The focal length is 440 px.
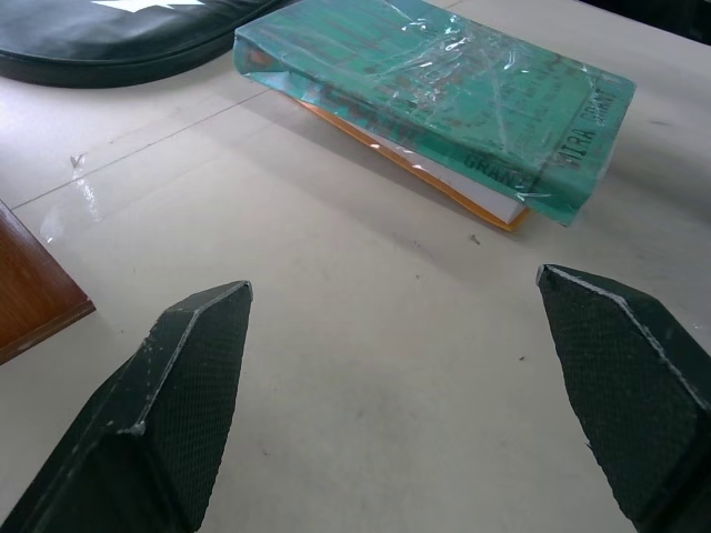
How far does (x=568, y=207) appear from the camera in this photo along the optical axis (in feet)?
0.732

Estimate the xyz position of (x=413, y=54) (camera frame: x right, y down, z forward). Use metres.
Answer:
(0.038, -0.140, 0.286)

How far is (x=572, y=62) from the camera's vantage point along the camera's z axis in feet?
1.011

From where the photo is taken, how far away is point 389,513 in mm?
149

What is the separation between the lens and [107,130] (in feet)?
0.882

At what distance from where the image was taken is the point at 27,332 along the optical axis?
0.167m

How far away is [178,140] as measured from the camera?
0.891ft

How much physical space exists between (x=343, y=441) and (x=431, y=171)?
173 mm

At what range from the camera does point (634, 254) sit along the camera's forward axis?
267 mm

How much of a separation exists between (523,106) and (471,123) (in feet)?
0.147

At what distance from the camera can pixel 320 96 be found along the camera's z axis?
0.259m

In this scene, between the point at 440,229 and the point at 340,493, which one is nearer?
the point at 340,493

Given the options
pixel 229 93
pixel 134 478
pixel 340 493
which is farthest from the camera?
pixel 229 93

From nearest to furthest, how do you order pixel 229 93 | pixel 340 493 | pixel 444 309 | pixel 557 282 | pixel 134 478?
pixel 134 478 → pixel 557 282 → pixel 340 493 → pixel 444 309 → pixel 229 93

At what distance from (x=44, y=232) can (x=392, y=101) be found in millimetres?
191

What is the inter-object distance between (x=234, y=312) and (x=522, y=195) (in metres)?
0.186

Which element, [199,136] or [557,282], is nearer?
[557,282]

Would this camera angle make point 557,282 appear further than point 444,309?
No

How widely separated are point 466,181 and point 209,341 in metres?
0.215

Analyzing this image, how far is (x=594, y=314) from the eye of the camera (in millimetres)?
80

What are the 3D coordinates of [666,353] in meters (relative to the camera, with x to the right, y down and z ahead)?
(0.046, 0.013, 0.064)

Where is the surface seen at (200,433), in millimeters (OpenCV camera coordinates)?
(-25, 27, 71)

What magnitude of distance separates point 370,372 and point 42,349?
0.128m
